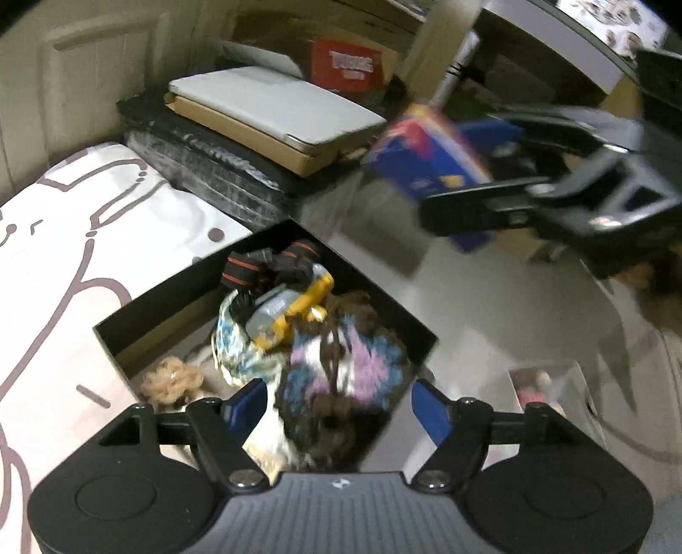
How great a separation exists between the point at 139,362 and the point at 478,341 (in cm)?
60.2

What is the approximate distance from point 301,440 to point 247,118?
1.015ft

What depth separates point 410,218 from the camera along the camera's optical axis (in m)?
0.824

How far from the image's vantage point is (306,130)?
12.15 inches

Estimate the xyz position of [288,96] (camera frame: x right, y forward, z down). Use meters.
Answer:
(-0.068, 0.368, -0.241)

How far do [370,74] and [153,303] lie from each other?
25.78 inches

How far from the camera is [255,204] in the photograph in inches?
13.16

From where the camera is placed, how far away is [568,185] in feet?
0.275

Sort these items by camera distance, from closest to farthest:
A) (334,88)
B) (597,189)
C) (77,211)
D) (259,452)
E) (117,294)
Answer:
(597,189), (259,452), (117,294), (77,211), (334,88)

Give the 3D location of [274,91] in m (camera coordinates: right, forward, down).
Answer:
(-0.088, 0.371, -0.253)

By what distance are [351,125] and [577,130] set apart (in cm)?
28.0

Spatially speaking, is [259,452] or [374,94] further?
[374,94]

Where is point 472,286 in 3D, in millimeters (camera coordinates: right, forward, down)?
(318, 724, 19)

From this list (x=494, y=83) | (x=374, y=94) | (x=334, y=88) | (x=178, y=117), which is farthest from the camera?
(x=494, y=83)

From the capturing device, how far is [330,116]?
35.6 cm

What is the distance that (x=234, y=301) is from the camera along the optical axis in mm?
229

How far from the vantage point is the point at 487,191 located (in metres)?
0.100

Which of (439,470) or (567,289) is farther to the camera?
(567,289)

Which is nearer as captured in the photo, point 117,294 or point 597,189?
point 597,189

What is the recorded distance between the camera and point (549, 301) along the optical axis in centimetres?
85.2

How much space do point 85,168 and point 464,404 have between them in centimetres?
51.3

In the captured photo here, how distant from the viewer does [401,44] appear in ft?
3.305

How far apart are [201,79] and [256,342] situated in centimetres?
37.4
